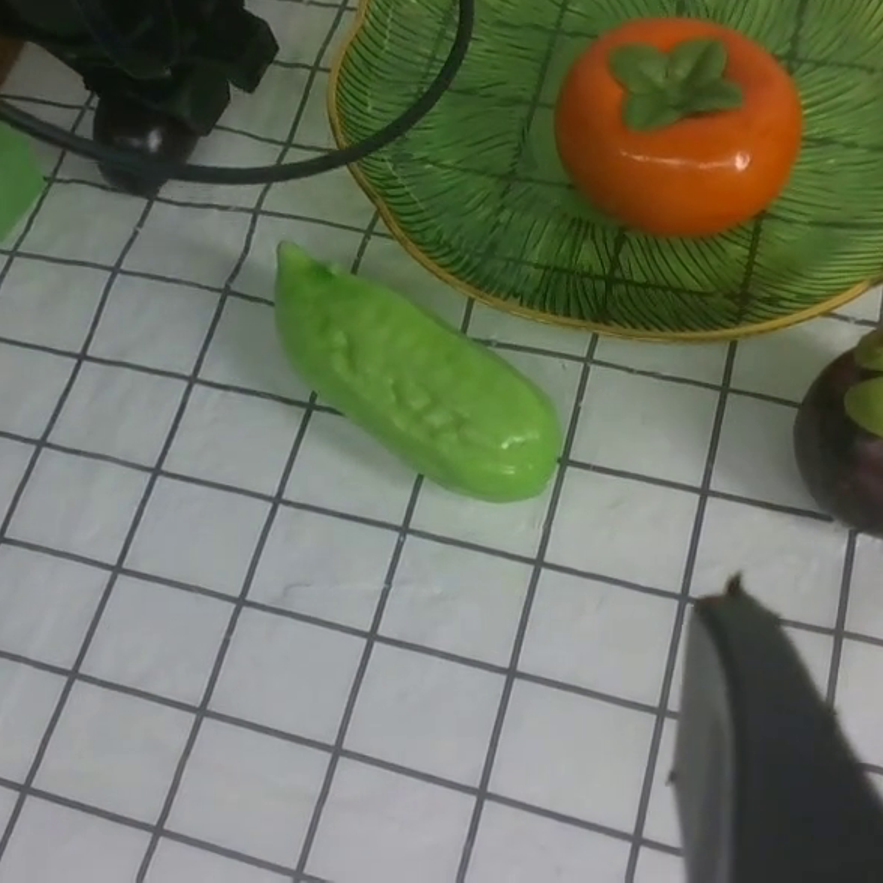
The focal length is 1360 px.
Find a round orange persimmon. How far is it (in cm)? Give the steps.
Location: (676, 119)
Edge pixels: (556, 127), (801, 127)
Size in pixels = 801 - 556 = 245 px
Physical size ~ 8.5 cm
Depth = focal length * physical size / size in pixels = 1360 * 8.5 / 245 = 47.2 cm
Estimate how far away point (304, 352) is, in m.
0.484
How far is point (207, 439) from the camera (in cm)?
50.9
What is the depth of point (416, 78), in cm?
57.7
